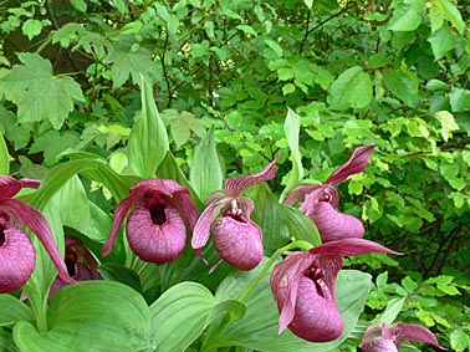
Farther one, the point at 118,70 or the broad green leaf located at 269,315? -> The point at 118,70 is farther.
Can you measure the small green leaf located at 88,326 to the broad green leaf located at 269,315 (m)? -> Around 0.140 metres, point to point.
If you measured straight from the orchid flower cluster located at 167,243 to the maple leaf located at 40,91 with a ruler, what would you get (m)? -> Roughly 0.770 metres.
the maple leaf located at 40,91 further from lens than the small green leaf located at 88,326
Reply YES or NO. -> YES.
